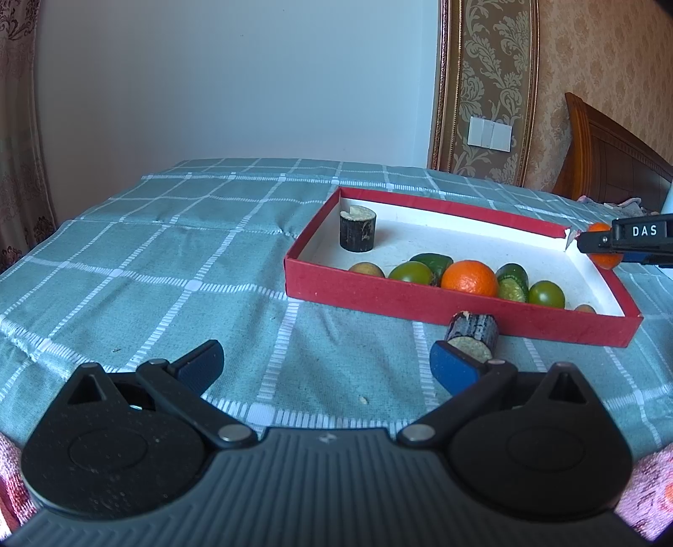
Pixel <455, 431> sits 6.1 centimeters from the camera.
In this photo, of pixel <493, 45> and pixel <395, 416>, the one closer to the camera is pixel <395, 416>.
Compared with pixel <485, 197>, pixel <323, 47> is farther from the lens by 19.1 centimeters.
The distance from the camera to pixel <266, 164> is 61.4 centimeters.
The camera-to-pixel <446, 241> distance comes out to 32.6 centimeters.
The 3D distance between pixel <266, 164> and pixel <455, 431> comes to 62.6 centimeters.
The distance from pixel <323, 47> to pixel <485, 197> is 58.5 centimeters.
